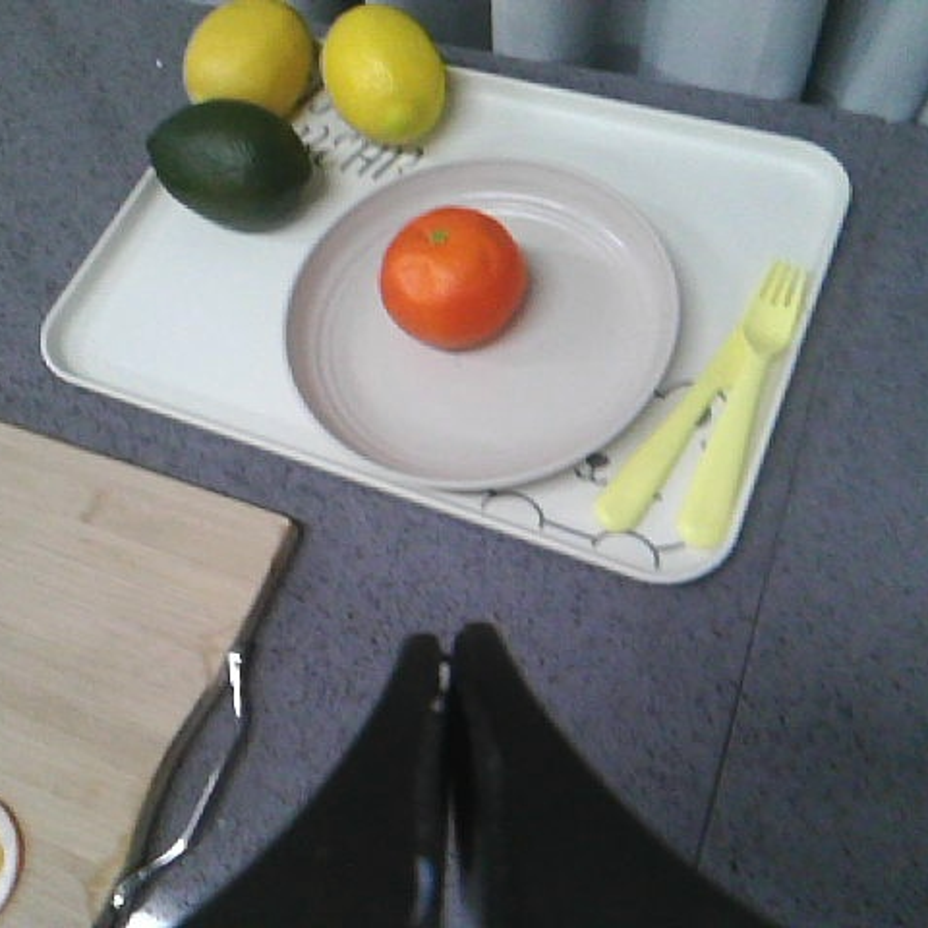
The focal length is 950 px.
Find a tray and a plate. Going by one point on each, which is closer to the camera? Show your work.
Tray: pixel (169, 323), depth: about 51.9 cm
Plate: pixel (503, 414), depth: about 47.1 cm
Compare the depths: 47.1 < 51.9
Answer: plate
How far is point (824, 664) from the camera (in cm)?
40.7
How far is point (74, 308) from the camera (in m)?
0.526
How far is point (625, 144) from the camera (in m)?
0.536
